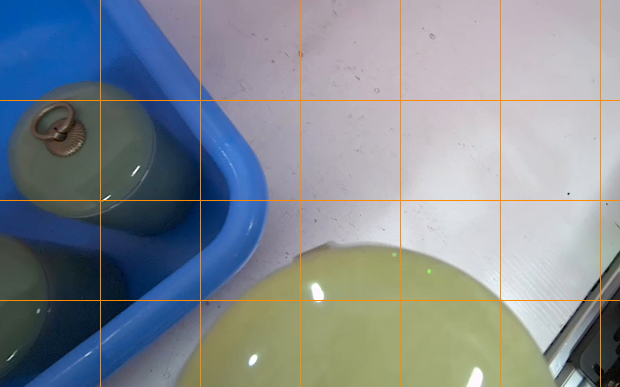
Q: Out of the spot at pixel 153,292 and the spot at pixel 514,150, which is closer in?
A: the spot at pixel 153,292
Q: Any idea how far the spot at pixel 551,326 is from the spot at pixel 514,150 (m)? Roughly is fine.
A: about 0.14 m
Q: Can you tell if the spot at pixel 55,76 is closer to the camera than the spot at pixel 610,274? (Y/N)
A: N
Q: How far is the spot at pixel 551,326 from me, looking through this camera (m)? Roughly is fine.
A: about 0.27 m
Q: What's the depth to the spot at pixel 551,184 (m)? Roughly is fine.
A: about 0.29 m
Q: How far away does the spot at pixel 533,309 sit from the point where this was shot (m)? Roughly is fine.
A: about 0.27 m
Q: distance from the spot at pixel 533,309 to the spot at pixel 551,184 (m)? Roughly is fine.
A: about 0.10 m
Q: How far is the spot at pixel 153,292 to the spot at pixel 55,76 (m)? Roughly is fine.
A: about 0.26 m
